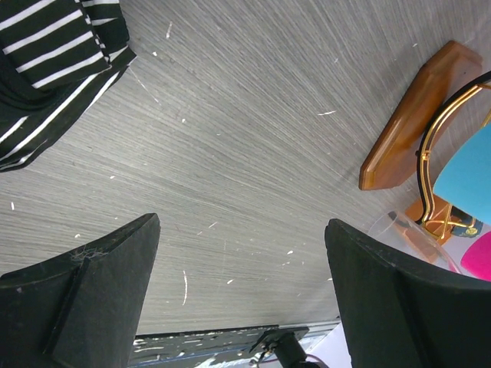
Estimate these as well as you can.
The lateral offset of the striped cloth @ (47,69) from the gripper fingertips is 99 millimetres left.
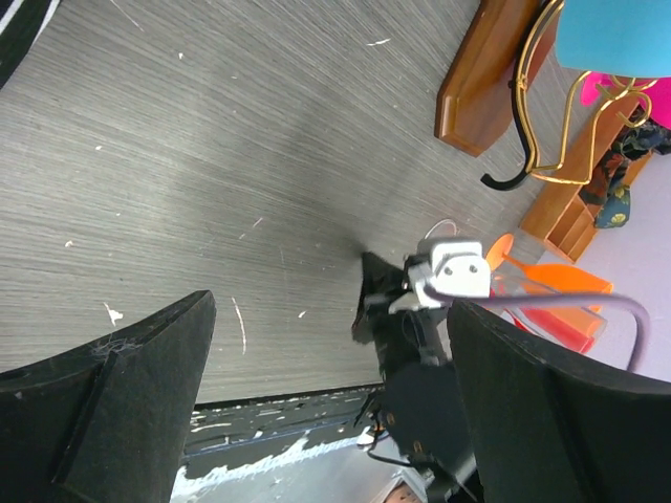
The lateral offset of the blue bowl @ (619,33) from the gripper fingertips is 175 millimetres right.
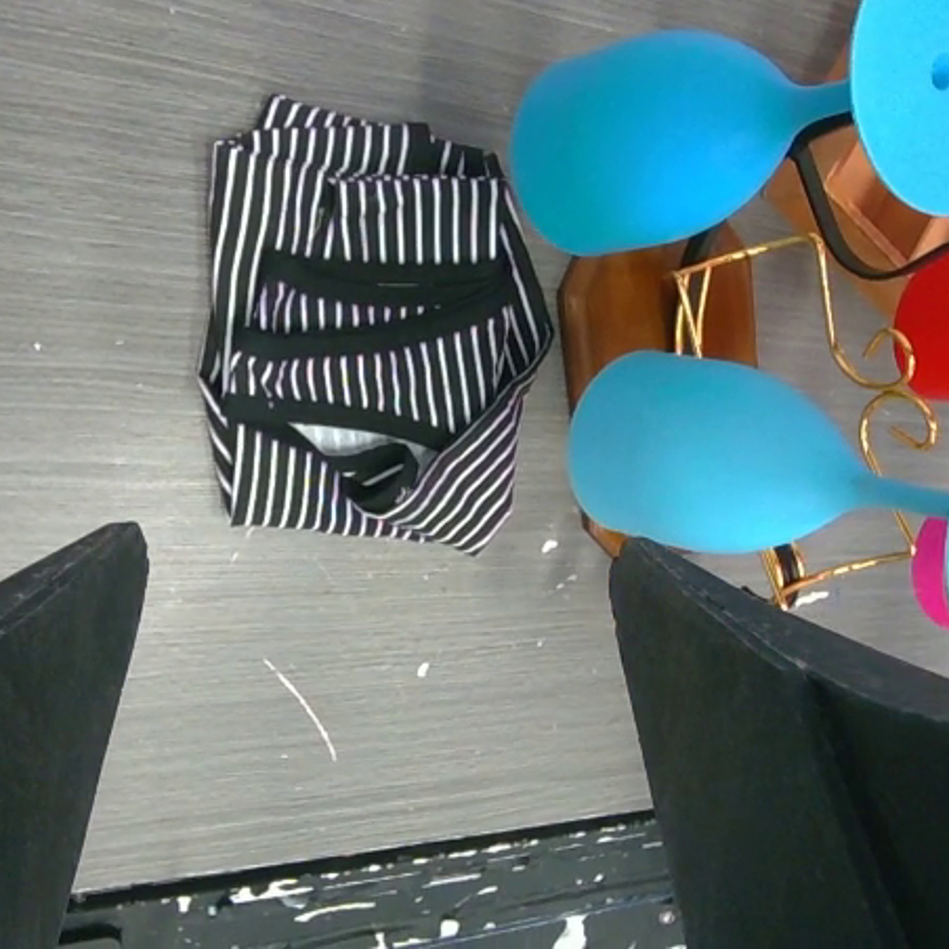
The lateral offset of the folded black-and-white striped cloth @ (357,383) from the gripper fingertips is 14 millimetres left.
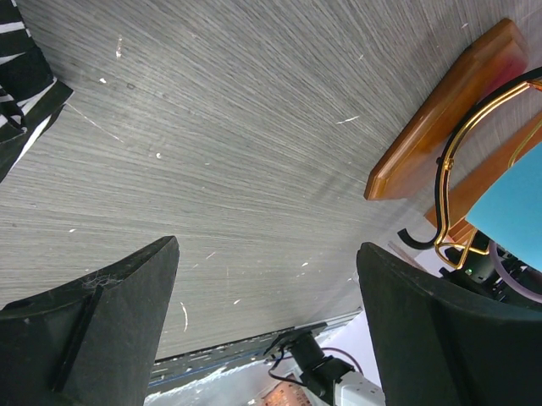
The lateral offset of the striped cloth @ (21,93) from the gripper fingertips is 91 millimetres left.
